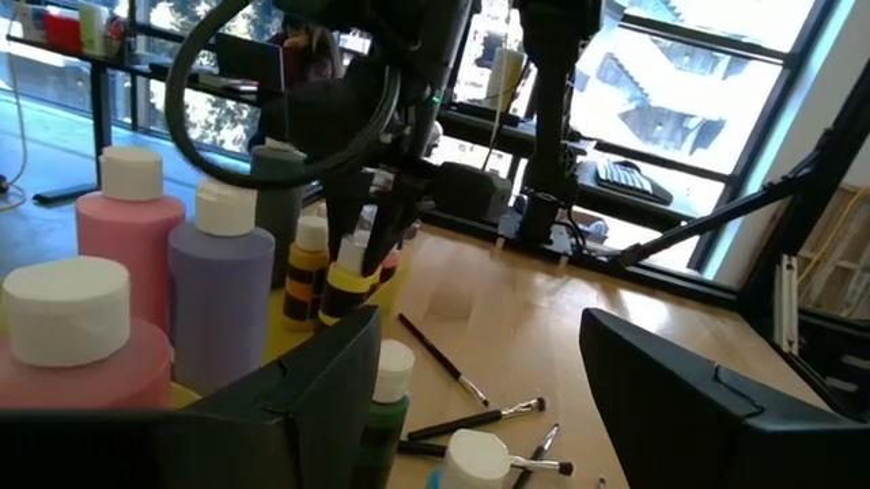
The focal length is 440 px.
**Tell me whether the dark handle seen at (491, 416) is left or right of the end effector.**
right

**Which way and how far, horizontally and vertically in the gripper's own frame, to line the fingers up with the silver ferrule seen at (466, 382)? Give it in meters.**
0.013 m to the right, 0.181 m down

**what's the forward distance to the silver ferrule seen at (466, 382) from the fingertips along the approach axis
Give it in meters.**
about 0.219 m

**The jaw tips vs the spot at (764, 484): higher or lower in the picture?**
higher

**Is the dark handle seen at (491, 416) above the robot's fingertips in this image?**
no

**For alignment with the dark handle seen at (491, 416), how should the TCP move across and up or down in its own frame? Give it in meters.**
0.030 m to the right, 0.185 m down

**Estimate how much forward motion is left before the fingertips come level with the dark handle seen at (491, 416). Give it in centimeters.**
about 18.2 cm

